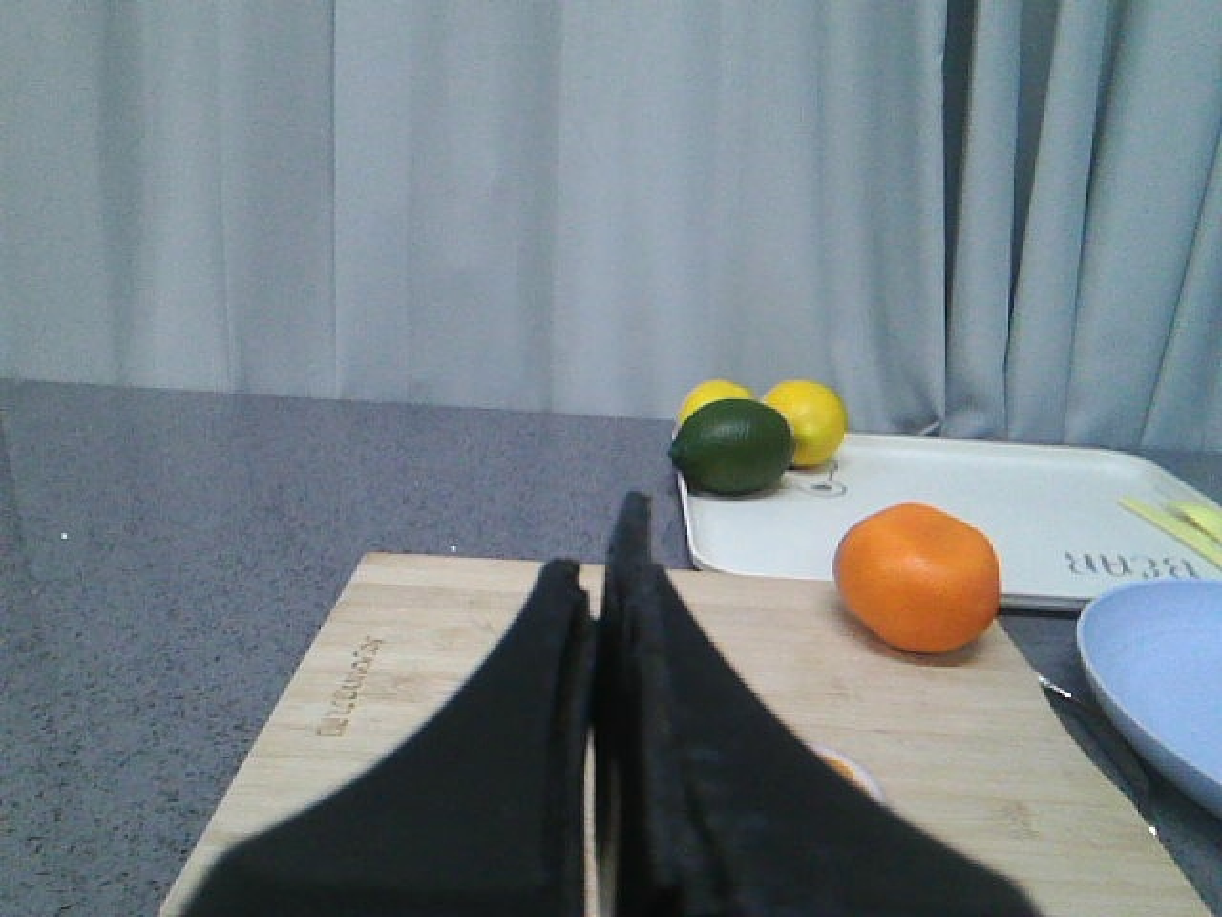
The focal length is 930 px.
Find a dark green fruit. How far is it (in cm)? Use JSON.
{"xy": [732, 449], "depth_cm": 62.1}
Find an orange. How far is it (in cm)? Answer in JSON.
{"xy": [919, 574], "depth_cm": 42.3}
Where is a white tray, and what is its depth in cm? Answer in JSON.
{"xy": [1066, 543], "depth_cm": 61.1}
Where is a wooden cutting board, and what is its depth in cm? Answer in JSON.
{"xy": [965, 746], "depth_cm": 37.9}
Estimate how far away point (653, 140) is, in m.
0.754
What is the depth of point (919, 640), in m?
0.430
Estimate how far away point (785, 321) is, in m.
0.799
